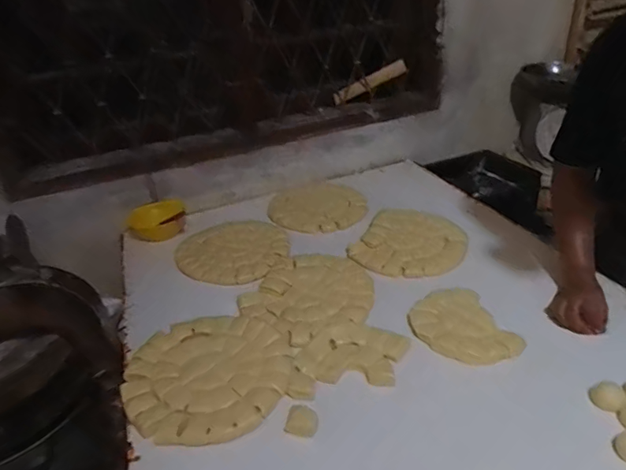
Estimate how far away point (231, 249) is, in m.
1.178
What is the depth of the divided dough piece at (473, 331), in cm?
87.8
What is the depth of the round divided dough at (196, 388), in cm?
84.0
